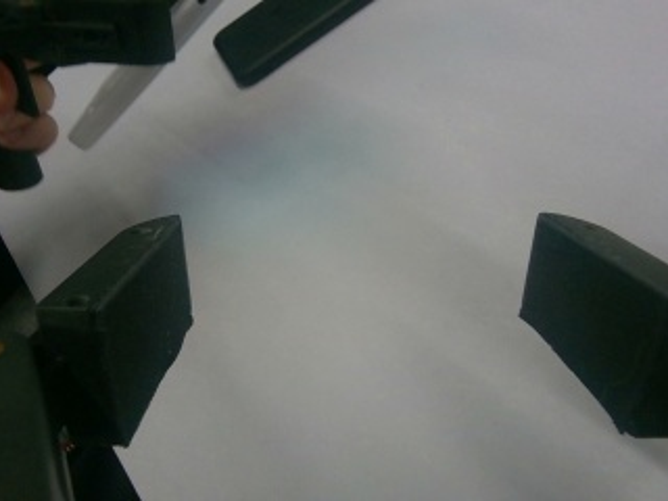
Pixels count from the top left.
The distance from the camera to the surface at [412, 355] comes out to 0.180 metres.
The distance from the camera to the surface at [387, 86] comes out to 0.264 metres.
The distance from the camera to the surface at [518, 236] comes out to 0.188 metres.
The distance from the camera to the surface at [126, 324] comes out to 0.073 metres.
The distance from the camera to the surface at [641, 28] comes out to 0.215 metres.
The distance from the camera to the surface at [243, 184] comes out to 0.271 metres.
Straight-line distance, the surface at [243, 184] to the surface at [518, 236]: 0.158 metres.
